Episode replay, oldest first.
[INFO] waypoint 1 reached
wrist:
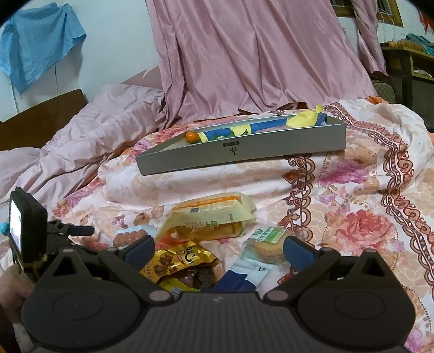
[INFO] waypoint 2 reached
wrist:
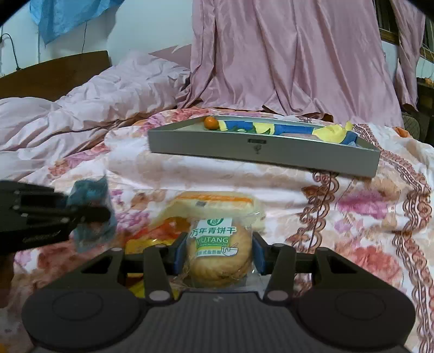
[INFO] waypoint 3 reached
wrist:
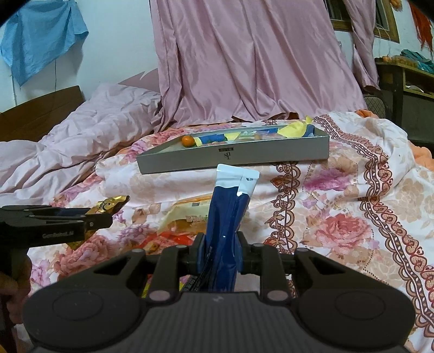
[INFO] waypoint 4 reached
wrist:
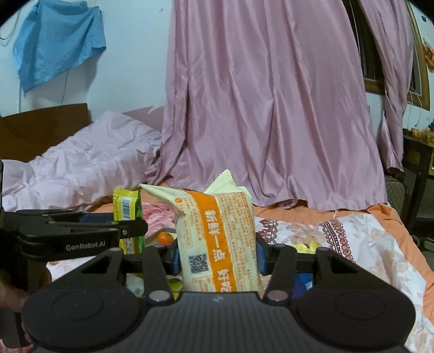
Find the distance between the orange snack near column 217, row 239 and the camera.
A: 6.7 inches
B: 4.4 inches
B: 4.4 inches
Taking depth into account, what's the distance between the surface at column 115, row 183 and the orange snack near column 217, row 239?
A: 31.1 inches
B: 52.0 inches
A: 31.1 inches
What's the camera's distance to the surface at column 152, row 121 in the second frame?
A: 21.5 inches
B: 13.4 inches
A: 21.5 inches
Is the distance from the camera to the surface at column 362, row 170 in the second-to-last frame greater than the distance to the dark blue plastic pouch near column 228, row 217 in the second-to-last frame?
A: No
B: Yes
B: Yes
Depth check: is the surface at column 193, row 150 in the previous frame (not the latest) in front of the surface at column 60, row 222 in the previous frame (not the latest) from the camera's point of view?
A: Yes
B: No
B: No
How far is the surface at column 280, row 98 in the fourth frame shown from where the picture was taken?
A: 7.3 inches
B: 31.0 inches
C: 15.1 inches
B: 31.0 inches
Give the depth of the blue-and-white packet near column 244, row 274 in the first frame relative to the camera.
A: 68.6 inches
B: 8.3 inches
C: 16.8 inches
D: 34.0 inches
B: 8.3 inches
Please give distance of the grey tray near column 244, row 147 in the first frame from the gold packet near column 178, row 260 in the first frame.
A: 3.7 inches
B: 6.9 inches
B: 6.9 inches
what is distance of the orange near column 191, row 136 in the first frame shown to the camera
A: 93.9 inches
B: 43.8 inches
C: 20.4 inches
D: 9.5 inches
C: 20.4 inches
